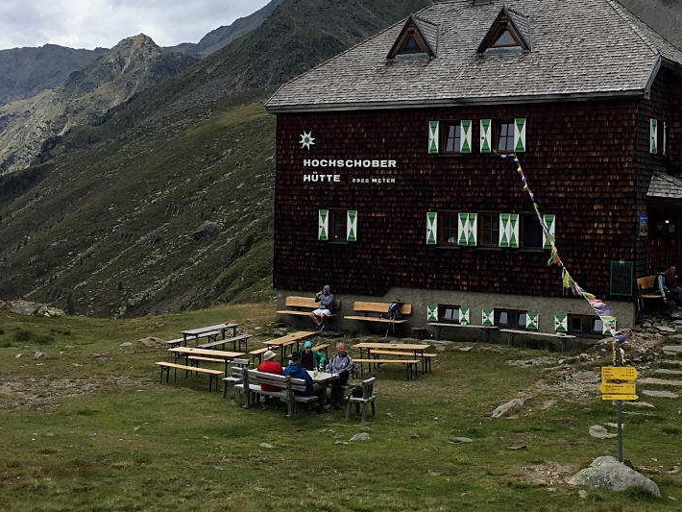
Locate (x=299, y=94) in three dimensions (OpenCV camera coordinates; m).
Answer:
(-1.66, -6.54, 32.16)

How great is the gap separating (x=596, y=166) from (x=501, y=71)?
17.0 ft

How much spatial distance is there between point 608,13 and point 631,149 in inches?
269

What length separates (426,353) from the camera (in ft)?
77.8

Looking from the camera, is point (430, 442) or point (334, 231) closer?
point (430, 442)

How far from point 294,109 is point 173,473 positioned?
20.5 m

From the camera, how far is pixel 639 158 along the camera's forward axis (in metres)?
25.3

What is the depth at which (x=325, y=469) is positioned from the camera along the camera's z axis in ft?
46.6

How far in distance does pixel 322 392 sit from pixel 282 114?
16486 mm

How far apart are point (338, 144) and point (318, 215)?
9.62 ft

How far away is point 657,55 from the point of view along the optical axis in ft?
83.1

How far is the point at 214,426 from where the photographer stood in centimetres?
1755

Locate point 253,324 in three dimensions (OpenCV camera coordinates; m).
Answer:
(-3.43, 2.68, 32.19)

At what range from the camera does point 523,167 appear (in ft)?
88.7

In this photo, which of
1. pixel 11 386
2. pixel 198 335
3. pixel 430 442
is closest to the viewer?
pixel 430 442

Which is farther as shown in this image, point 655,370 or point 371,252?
point 371,252

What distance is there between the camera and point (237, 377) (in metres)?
20.1

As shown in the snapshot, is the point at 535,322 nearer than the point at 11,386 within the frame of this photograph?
No

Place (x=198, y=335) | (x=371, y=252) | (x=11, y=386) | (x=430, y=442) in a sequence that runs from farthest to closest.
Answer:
(x=371, y=252)
(x=198, y=335)
(x=11, y=386)
(x=430, y=442)

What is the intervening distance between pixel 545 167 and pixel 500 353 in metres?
6.52

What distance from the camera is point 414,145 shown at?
29.2 m

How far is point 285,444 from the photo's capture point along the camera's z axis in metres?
16.1

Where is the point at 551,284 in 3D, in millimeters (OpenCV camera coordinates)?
(7212, 988, 26610)
